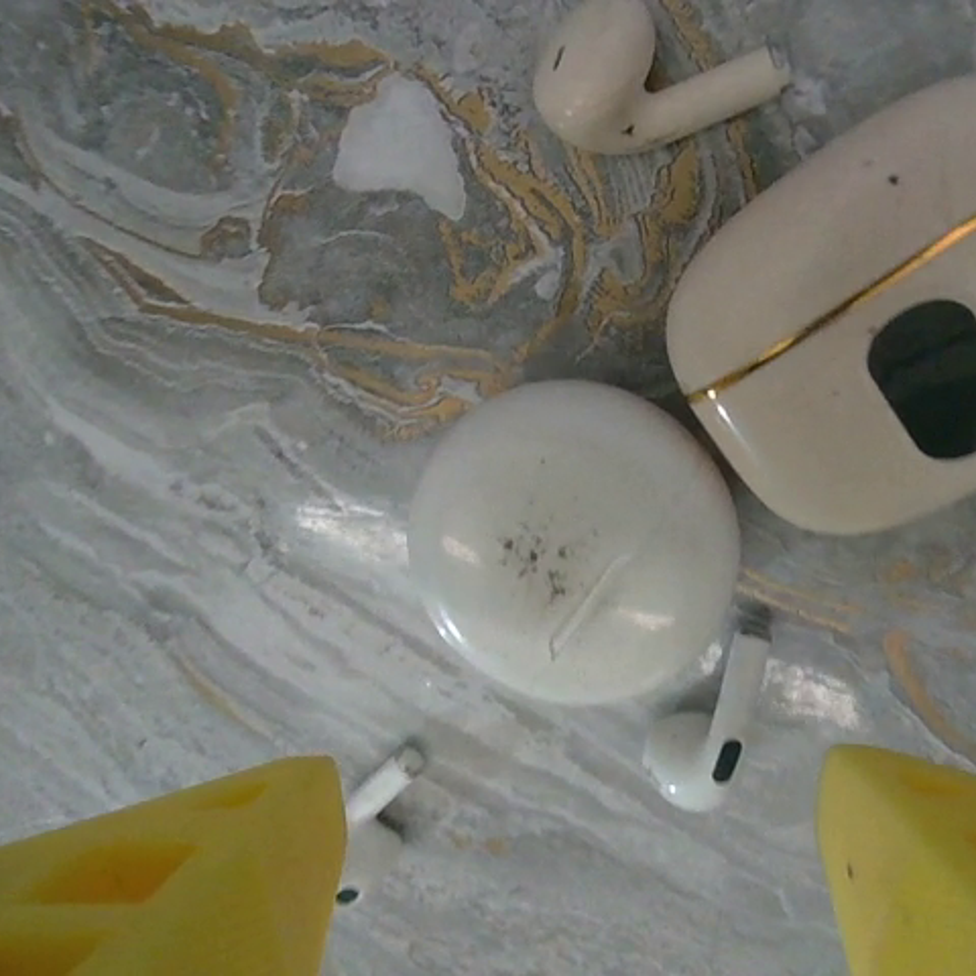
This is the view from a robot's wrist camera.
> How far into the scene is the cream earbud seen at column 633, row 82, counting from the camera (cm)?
Estimated at 9.7 centimetres.
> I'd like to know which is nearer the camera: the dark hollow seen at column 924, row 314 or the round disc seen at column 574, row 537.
The dark hollow is the nearer one.
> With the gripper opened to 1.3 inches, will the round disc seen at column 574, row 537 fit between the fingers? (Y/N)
N
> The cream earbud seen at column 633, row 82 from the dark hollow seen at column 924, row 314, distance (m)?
It's about 0.045 metres.
